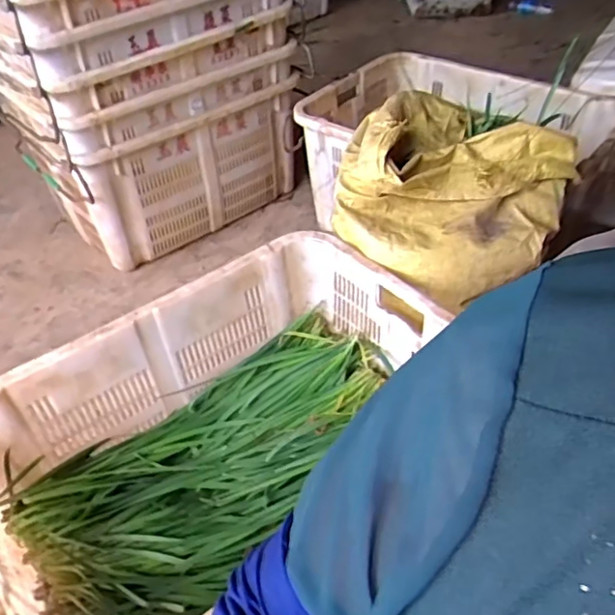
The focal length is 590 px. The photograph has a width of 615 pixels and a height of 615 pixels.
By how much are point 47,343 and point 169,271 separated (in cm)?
35.0

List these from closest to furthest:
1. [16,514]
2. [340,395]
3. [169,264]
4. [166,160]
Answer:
[16,514] → [340,395] → [166,160] → [169,264]

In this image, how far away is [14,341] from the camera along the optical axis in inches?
54.02

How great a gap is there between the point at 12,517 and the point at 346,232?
0.673 m

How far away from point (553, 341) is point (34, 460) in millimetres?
857

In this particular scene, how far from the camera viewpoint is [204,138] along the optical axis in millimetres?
1454

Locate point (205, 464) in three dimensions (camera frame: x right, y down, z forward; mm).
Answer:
(-159, 245, 911)

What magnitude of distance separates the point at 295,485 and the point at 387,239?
415mm

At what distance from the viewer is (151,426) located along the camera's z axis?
1.007m

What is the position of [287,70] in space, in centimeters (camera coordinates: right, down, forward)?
(-5.3, -63.5, 156.5)

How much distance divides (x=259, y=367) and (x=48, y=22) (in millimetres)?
771

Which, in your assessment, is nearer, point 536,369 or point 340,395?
point 536,369

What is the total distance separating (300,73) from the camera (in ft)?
5.268

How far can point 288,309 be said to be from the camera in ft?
3.535

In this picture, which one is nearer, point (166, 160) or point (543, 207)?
point (543, 207)

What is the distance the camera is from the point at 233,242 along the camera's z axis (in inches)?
64.53

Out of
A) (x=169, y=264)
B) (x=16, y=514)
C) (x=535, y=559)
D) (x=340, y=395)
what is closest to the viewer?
(x=535, y=559)

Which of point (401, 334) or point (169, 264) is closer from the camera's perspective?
point (401, 334)

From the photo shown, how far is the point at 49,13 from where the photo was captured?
1.111 m

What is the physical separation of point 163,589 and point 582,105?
1.361 m

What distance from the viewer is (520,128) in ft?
3.366

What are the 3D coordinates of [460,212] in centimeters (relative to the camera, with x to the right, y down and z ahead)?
(26.5, -16.5, 101.2)

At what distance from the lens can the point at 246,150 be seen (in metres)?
1.571
